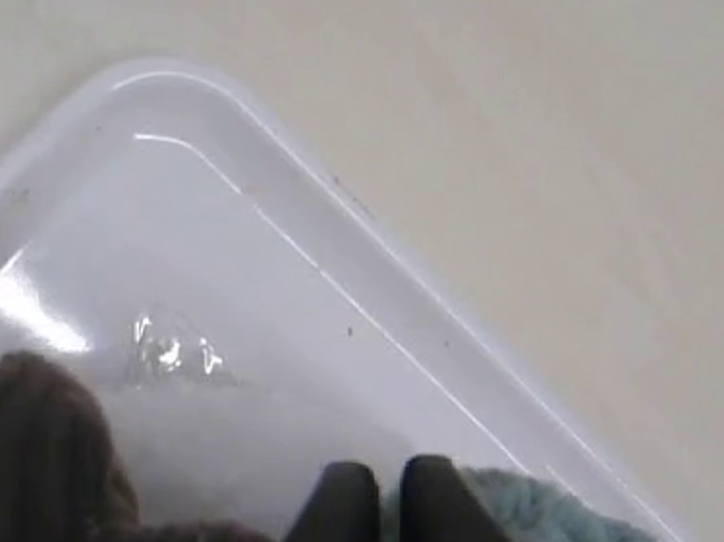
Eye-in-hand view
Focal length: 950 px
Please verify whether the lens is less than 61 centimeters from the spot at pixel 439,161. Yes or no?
yes
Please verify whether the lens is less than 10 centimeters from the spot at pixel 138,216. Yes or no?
no
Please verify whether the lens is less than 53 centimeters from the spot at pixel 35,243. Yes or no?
yes
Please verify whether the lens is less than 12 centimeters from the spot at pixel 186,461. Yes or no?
no
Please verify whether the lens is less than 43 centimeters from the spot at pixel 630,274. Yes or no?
yes
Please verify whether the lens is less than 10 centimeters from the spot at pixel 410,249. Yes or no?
no
